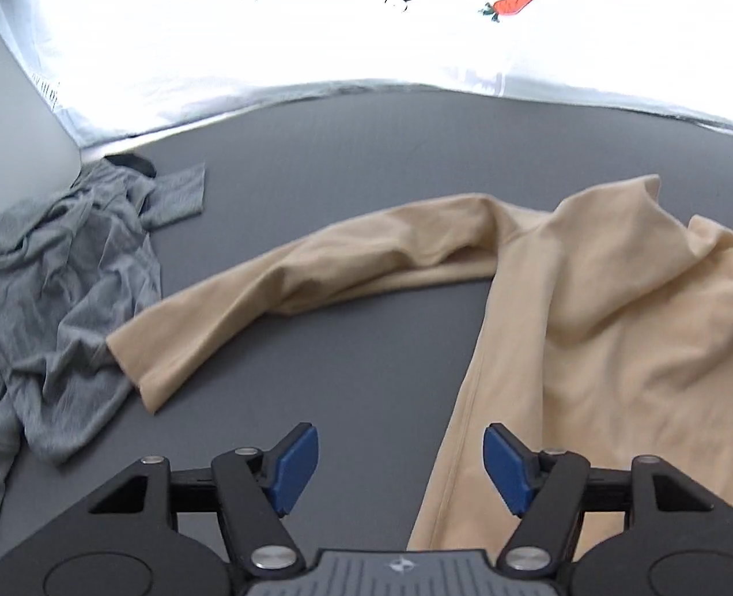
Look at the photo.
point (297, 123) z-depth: 0.554 m
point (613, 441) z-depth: 0.261 m
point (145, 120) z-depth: 0.584 m
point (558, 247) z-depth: 0.333 m
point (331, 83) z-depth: 0.582 m
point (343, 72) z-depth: 0.561 m
